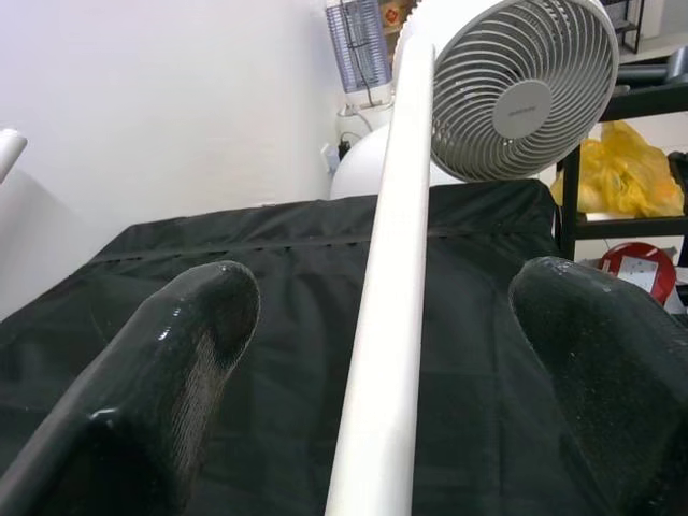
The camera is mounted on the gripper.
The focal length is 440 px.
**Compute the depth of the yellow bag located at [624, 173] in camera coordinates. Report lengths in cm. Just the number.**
93.8

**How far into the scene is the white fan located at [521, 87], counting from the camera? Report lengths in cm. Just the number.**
49.5

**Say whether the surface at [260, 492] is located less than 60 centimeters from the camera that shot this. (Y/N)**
Y

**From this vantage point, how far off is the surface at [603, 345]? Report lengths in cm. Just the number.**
7.1

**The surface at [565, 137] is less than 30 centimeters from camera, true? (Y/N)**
N

